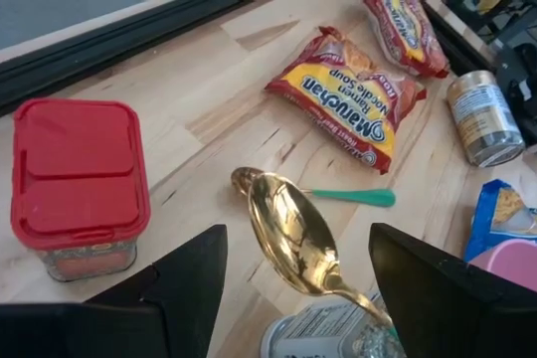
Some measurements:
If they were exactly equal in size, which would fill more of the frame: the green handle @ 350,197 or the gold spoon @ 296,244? the gold spoon
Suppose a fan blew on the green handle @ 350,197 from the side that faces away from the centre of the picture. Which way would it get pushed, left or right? left
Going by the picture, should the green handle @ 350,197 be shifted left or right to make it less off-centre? left
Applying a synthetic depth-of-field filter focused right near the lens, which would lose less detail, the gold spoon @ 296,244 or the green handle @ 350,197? the gold spoon
